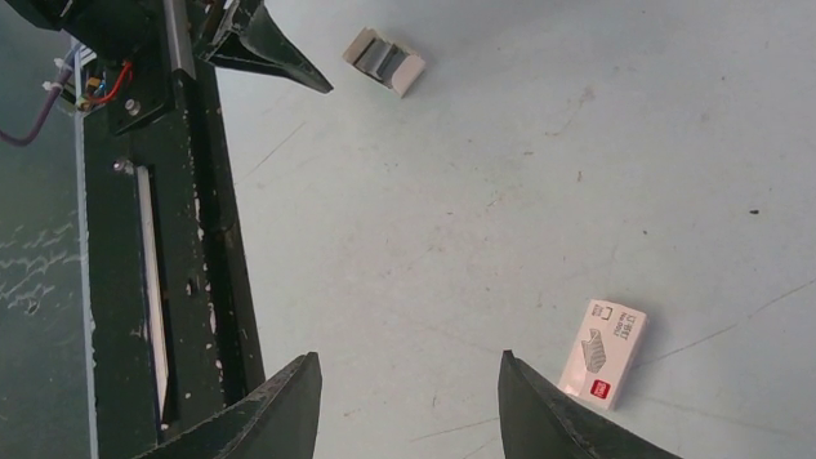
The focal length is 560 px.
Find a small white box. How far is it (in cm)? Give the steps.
Location: (611, 332)
Opposite edges: (575, 342), (629, 364)
Apparent size = √((629 − 575)² + (364 − 342)²) = 58 px
Real size ≈ 2.9 cm
Depth = focal length × real size / apparent size = 560 × 2.9 / 58 = 28.0 cm
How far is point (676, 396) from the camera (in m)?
0.29
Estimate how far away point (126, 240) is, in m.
0.47
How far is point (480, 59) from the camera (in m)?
0.39
